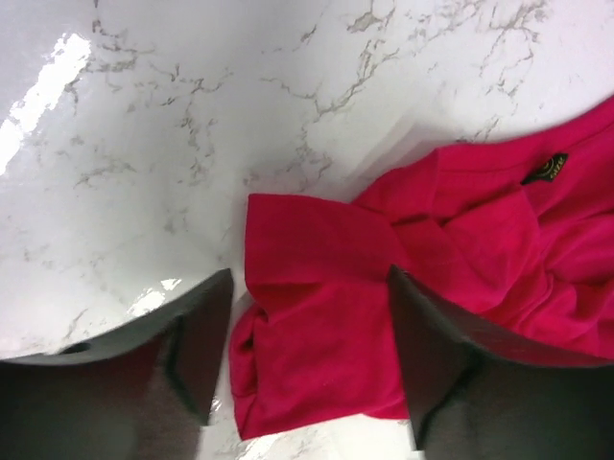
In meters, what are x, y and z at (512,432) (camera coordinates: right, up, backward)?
(0.033, -0.033, -0.061)

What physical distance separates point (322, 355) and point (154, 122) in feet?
0.408

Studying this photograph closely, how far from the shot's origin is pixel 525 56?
6.50 inches

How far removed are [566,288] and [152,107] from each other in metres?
0.246

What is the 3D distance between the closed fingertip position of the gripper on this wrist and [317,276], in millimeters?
4

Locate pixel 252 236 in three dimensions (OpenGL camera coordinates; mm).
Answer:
(-23, -2, -146)

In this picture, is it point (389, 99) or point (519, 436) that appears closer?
point (519, 436)

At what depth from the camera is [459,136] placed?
17.0 cm

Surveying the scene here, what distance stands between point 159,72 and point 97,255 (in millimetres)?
67

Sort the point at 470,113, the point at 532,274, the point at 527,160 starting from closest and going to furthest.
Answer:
the point at 470,113, the point at 527,160, the point at 532,274

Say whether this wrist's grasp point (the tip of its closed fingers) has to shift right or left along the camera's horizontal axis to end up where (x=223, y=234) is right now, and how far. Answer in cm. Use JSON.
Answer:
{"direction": "left", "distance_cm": 3.3}

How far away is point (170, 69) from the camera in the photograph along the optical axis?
0.118 meters

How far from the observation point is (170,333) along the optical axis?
0.086 m

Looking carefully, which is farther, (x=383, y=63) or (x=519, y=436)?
(x=383, y=63)

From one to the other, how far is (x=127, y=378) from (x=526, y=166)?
0.646 feet

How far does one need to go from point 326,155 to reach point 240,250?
2.04 inches

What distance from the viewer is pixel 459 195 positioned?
0.180 meters

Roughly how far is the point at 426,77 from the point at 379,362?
0.135 metres

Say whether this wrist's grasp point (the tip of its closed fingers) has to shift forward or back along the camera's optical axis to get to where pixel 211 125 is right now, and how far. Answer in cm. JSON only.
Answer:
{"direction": "back", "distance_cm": 2.0}

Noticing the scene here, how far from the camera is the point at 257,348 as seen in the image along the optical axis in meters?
0.169

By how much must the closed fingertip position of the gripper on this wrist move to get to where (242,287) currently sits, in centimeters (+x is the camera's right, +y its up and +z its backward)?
(-2.8, -0.6, -1.2)

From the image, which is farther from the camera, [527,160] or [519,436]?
[527,160]

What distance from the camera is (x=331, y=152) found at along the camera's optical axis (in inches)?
5.91

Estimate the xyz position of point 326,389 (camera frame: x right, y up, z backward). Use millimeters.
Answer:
(7, -79, -186)

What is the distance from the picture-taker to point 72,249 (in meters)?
0.129

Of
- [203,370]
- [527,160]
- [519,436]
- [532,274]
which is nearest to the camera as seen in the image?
[519,436]

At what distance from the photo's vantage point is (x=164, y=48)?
4.51 inches
